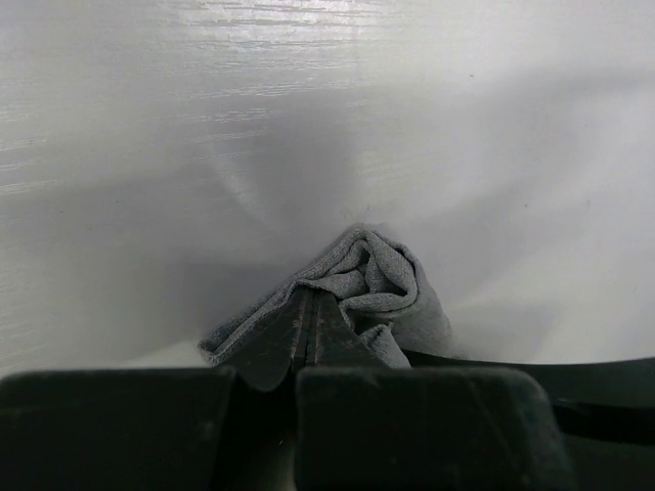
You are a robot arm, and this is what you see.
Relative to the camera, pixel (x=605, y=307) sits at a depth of 13.0in.
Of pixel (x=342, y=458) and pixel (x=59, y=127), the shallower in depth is pixel (x=342, y=458).
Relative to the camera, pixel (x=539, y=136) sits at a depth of 7.0in.
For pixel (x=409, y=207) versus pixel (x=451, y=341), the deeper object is pixel (x=451, y=341).
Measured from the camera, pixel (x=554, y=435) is 1.2in away.
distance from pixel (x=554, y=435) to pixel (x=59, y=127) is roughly 4.2in
